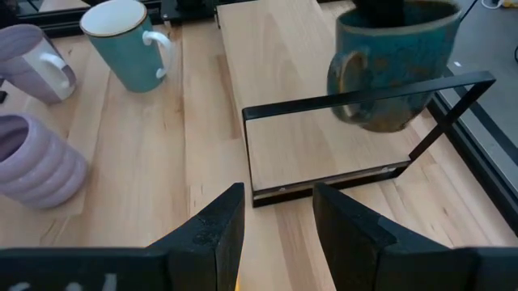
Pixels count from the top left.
<question>If the dark mottled mug near (396,56) slid sideways at a constant speed, which way, left or right, would get it out of the photo sooner?</question>
<answer>Right.</answer>
<question>Drag the ribbed purple mug near (44,168) horizontally toward the nearest side edge of the frame. Which of its sides is at the back, right or left?</question>
<answer>Right.</answer>
<question>If this shot were displayed unmirrored, unlike a selfie preview, is the ribbed purple mug near (44,168) on the left or right of the dark mottled mug near (396,56)?</question>
<answer>Left.</answer>
<question>Gripper's trailing side when heading for the dark teal mug near (116,23), camera view: left or right?</question>
<answer>Right.</answer>
<question>If you were moving the dark teal mug near (116,23) instead, would you move it right or left, as the camera sees it, to put it dead centre?</question>
<answer>Right.</answer>
<question>If depth keying removed only the more distant of the dark mottled mug near (396,56) and the ribbed purple mug near (44,168), would the ribbed purple mug near (44,168) disappear from the picture?</question>
<answer>Yes.</answer>
